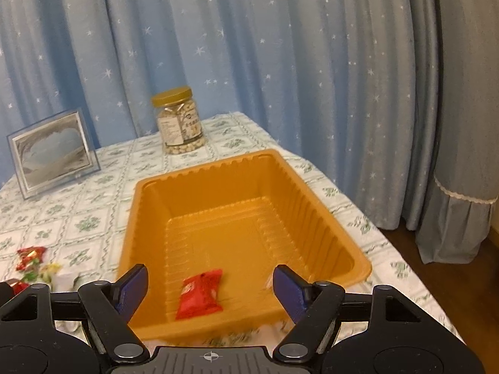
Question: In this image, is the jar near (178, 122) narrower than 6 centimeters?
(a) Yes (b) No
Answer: b

